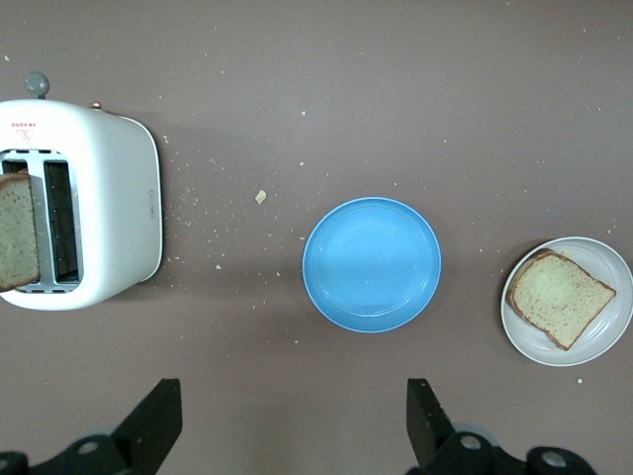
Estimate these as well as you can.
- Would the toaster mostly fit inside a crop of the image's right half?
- No.
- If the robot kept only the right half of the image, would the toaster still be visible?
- No.
